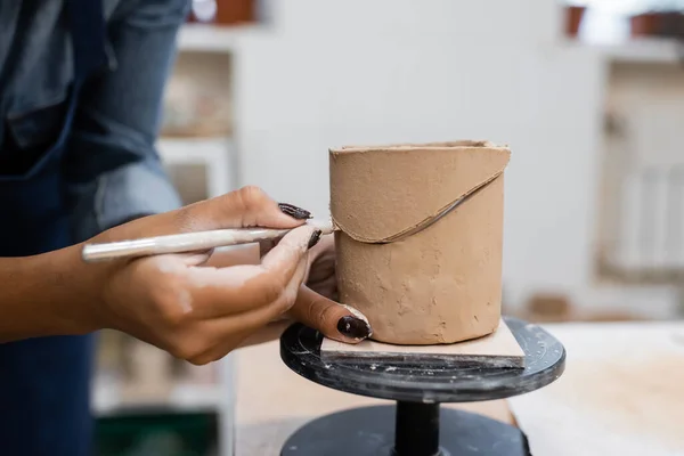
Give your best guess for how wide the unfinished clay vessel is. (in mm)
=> 97
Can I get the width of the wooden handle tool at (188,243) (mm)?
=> 8
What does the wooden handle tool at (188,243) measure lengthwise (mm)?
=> 131
